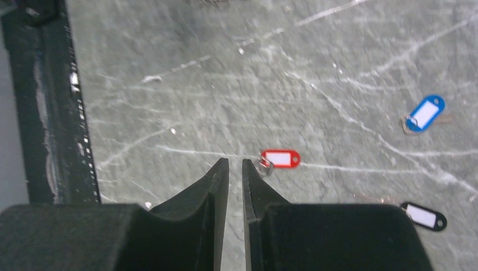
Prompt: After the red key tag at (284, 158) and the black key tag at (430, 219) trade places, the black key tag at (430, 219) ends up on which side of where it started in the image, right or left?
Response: Left.

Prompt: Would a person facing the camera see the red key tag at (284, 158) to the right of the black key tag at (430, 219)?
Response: Yes.

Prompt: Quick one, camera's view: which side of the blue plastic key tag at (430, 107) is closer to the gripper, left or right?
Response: Left.

